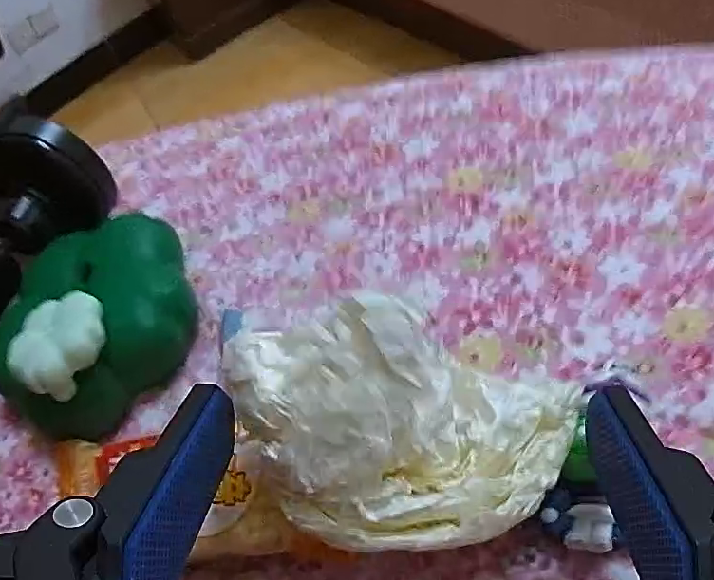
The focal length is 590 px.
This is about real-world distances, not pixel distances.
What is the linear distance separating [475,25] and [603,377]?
1.063 meters

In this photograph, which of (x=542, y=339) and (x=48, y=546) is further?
(x=542, y=339)

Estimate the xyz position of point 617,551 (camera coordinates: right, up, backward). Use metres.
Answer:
(0.058, -0.062, -0.117)

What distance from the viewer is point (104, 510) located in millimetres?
80

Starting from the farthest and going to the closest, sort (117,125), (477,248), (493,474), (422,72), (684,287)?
(117,125) → (422,72) → (477,248) → (684,287) → (493,474)

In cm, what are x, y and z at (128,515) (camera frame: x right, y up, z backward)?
(-3.5, -3.4, -7.9)

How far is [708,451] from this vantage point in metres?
0.122

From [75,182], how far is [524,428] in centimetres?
19.7

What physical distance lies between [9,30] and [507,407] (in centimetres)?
199.7

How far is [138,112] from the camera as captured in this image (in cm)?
153.6

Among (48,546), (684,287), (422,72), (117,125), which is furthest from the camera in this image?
(117,125)

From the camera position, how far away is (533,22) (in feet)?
2.925

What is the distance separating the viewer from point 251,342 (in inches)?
4.36

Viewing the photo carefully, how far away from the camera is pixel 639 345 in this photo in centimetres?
14.5

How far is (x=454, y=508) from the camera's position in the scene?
101 millimetres

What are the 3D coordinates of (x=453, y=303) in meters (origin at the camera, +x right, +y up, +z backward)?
(0.029, -0.004, -0.174)

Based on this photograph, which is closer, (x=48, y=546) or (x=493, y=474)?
(x=48, y=546)

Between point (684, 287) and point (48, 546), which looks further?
point (684, 287)

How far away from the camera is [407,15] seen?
1.262m

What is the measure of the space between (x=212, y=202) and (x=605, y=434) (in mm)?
188

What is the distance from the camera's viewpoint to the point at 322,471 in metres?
0.098

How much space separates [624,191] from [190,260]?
0.530 ft

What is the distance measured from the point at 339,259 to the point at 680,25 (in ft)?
2.263
